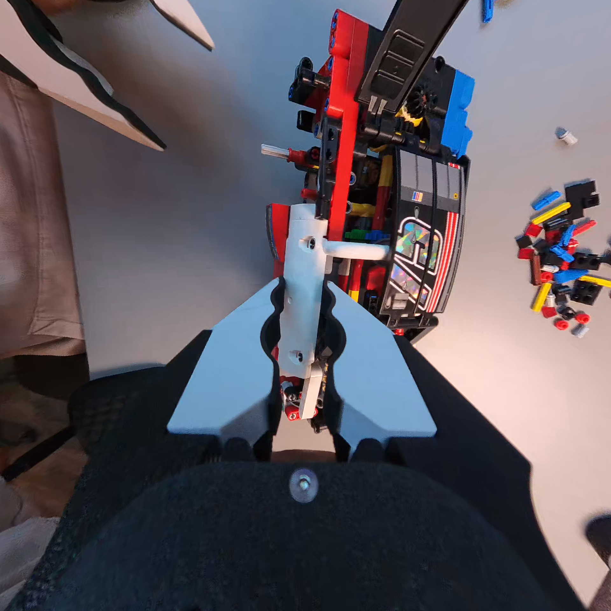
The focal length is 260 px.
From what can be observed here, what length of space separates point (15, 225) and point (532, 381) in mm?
481

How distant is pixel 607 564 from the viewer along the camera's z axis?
0.222 meters

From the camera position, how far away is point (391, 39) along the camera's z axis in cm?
9.6

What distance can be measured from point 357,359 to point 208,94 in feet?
0.832

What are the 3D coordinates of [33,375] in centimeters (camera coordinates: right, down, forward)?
(-44.4, 11.3, 41.8)

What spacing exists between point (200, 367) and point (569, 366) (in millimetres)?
285

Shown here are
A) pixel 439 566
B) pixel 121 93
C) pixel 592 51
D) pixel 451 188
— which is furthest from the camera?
pixel 121 93

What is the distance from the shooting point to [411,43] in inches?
3.81

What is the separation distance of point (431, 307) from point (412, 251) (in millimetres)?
35

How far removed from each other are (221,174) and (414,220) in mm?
180

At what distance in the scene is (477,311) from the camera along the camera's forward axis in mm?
215

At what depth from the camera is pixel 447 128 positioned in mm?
137

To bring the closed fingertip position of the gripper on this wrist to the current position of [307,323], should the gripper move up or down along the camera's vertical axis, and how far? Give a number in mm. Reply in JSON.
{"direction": "down", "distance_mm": 24}

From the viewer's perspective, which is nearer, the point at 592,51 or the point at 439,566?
the point at 439,566

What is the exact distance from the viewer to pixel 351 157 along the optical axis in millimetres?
124

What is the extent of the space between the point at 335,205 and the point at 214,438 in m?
0.111

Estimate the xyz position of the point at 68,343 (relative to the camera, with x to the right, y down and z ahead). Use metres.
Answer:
(-0.306, 0.049, 0.331)

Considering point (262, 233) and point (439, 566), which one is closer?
point (439, 566)

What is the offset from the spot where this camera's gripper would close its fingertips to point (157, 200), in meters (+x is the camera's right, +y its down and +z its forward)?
(-0.142, -0.086, 0.092)

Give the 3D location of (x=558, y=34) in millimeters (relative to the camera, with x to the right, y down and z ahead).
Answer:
(164, -175, 166)

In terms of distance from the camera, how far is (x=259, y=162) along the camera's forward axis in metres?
0.219

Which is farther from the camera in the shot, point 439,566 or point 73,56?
point 73,56

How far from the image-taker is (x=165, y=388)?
0.073 meters

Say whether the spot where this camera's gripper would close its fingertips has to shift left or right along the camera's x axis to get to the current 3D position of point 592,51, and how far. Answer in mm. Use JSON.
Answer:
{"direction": "right", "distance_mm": 185}

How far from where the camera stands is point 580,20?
0.534ft

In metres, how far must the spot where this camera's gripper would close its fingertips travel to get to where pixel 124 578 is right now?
0.130

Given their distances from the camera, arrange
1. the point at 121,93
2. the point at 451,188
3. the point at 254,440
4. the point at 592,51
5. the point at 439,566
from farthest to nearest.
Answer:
the point at 121,93, the point at 592,51, the point at 451,188, the point at 254,440, the point at 439,566
